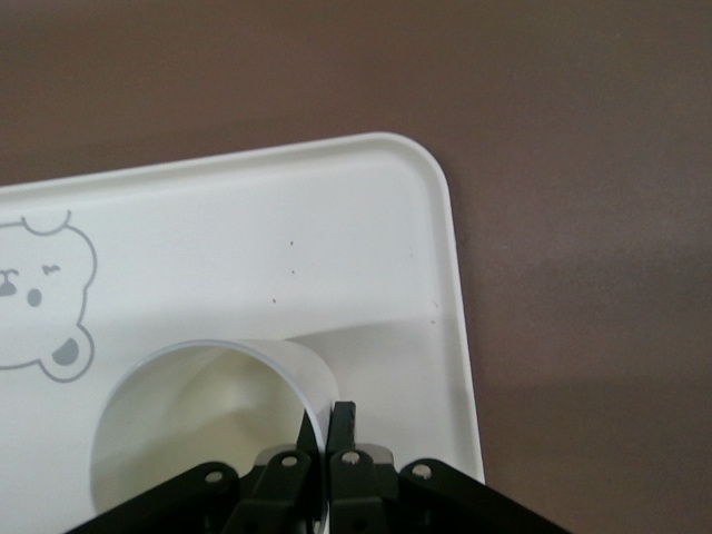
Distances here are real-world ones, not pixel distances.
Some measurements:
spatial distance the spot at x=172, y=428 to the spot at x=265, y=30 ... 20 cm
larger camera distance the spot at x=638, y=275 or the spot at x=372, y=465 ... The spot at x=638, y=275
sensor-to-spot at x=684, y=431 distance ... 19 cm
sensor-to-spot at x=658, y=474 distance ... 19 cm
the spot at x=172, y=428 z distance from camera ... 17 cm
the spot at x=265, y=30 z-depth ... 22 cm
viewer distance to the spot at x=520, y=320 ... 20 cm
